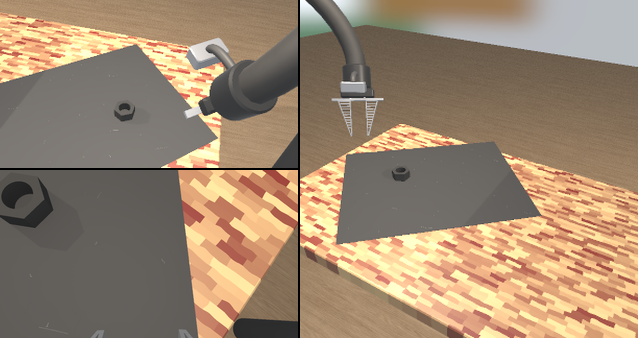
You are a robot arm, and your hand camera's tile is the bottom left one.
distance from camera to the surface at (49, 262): 18.8 centimetres
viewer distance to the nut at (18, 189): 19.3 centimetres
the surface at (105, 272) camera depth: 18.8 centimetres
